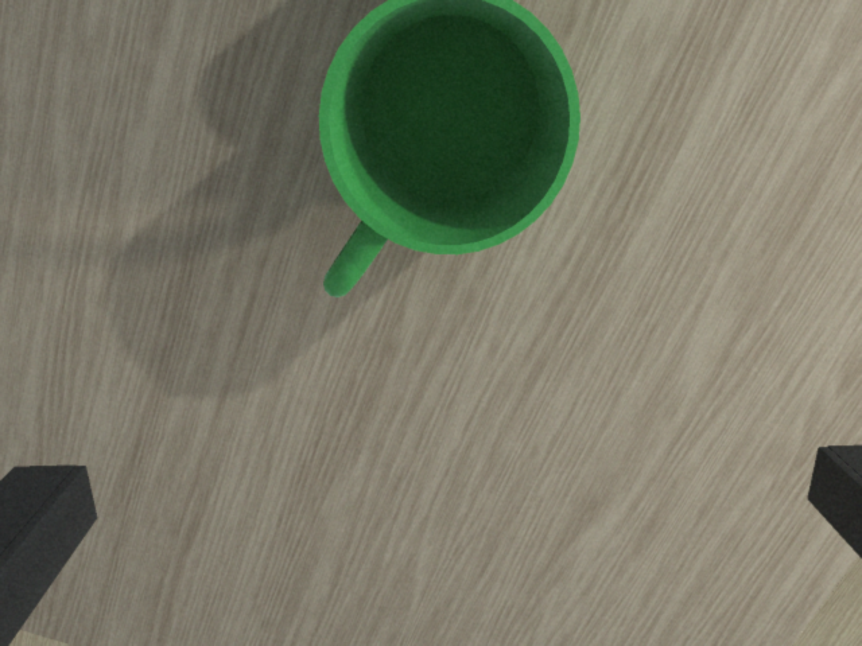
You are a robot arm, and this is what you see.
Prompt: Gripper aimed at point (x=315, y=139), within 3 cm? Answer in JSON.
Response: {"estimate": false}

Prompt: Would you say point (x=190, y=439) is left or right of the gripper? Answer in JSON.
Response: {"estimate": "left"}

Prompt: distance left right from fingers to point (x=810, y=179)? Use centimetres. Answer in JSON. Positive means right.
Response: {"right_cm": 15}

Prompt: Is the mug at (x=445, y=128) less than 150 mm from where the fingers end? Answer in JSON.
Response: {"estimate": false}

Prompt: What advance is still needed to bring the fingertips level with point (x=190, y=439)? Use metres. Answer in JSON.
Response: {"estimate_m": 0.20}

